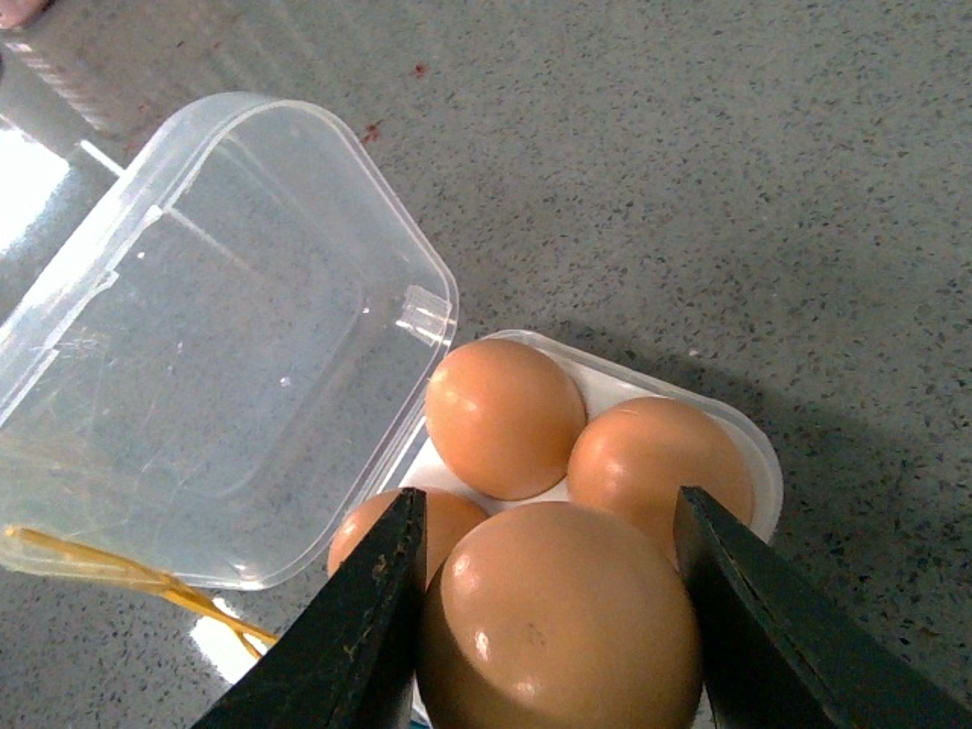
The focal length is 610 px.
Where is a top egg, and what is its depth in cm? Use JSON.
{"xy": [504, 410], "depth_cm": 15.4}
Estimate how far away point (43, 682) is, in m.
0.26
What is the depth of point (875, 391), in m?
0.16
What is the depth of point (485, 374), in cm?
15.8
